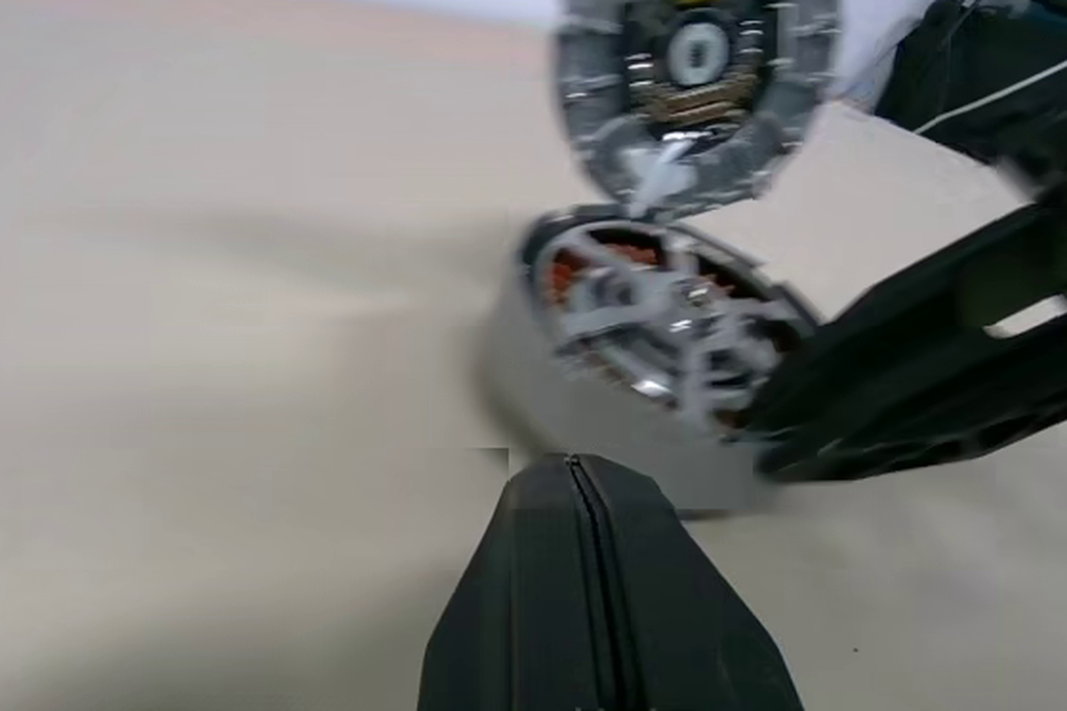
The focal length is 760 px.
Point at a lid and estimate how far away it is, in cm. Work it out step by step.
Pixel: (692, 63)
Opposite edges: (559, 88), (825, 88)
Size in the image = 825 − 559 = 266 px
Actual size ≈ 6.5 cm
Distance from the camera = focal length × actual size ÷ size in the image = 760 × 6.5 ÷ 266 = 18.6 cm
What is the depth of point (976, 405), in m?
0.154
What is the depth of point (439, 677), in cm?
6.3
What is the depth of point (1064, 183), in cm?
13.9
